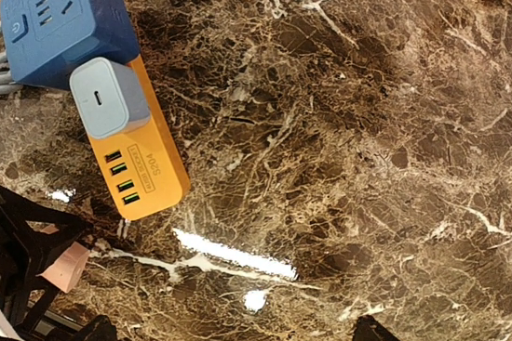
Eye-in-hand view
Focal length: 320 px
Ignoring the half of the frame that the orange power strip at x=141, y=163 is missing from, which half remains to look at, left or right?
Left.
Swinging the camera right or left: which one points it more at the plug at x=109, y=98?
Left.
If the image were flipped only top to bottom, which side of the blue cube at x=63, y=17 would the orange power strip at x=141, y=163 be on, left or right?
Right.
